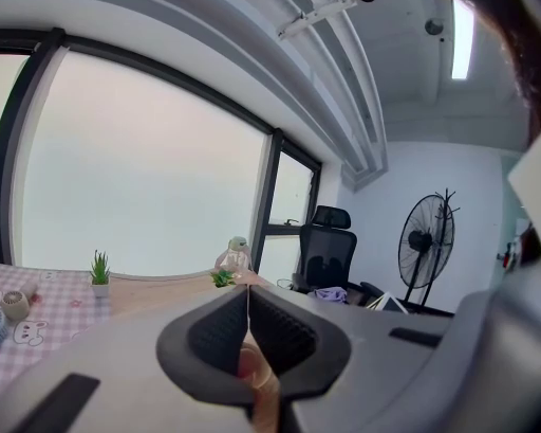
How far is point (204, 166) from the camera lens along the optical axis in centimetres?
94.7

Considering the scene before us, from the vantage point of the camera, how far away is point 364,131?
1421 millimetres

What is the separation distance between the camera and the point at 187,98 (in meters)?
0.758

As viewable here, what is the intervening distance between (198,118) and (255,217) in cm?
88.3

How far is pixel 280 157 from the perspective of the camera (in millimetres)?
1459

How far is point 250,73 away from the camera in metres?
0.685

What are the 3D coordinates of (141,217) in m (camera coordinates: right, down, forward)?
(-0.700, 0.015, 0.699)

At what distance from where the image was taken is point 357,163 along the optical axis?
7.669 feet

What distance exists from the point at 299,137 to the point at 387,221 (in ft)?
6.668

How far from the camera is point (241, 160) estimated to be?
1.169 m

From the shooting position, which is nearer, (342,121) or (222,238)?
(222,238)

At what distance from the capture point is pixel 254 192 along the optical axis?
1.325 metres

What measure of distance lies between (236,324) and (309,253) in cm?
128.2

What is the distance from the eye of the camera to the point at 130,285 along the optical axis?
15.60 inches

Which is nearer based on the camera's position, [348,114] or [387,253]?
[348,114]

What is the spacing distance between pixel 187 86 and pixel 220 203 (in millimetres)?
812

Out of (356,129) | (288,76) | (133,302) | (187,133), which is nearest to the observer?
(133,302)

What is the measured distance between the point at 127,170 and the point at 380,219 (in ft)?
10.235

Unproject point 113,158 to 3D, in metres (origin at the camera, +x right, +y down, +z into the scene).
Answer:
(-0.777, -0.286, 0.537)

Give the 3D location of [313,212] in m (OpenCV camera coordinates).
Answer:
(0.549, -0.051, 2.033)

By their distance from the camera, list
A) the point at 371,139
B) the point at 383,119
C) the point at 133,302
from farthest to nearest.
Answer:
1. the point at 371,139
2. the point at 383,119
3. the point at 133,302

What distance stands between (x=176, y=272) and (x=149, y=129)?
0.895 metres
